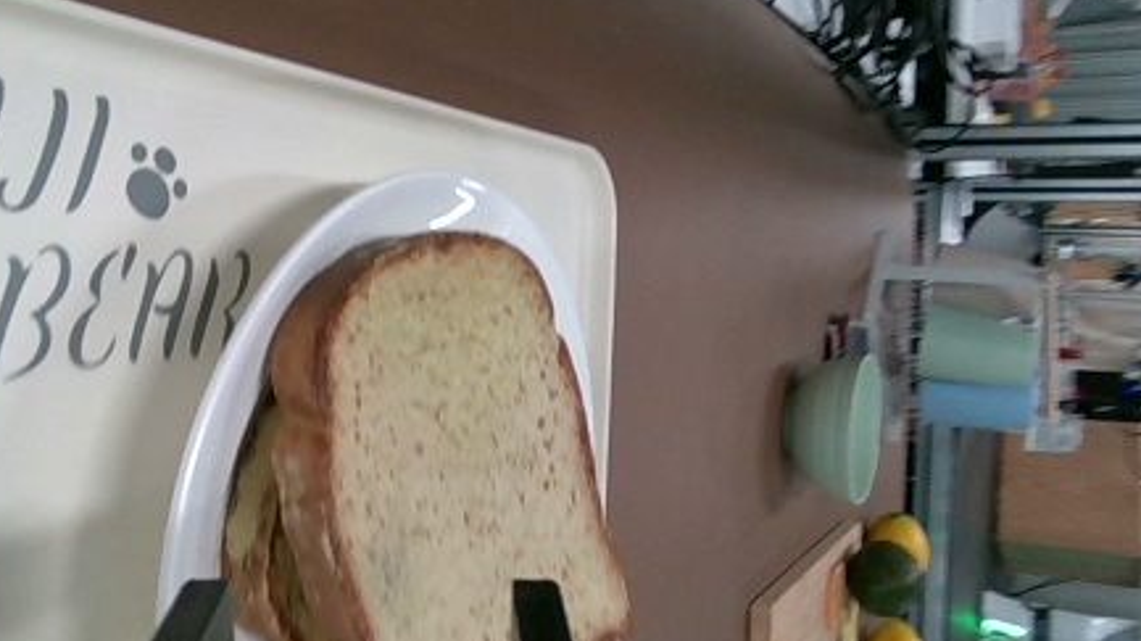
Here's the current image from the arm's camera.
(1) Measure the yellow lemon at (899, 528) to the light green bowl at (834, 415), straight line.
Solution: The light green bowl at (834, 415) lies at a distance from the yellow lemon at (899, 528) of about 34 cm.
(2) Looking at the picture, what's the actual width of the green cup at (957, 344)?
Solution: Side to side, the width of the green cup at (957, 344) is about 7 cm.
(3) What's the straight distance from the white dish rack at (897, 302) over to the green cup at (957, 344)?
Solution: The distance of the white dish rack at (897, 302) from the green cup at (957, 344) is about 8 cm.
